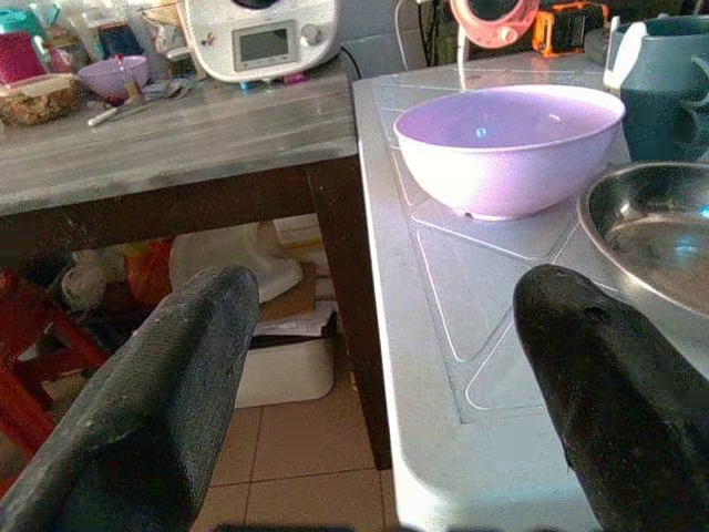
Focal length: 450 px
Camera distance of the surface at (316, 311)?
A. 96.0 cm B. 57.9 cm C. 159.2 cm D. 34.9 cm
A

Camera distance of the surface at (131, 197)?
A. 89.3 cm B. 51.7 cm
B

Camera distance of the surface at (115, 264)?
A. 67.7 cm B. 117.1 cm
B

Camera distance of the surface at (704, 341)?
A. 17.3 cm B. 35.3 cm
A

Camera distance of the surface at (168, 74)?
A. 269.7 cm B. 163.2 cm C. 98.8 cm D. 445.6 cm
C

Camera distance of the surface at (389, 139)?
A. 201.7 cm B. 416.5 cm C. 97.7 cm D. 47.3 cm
D

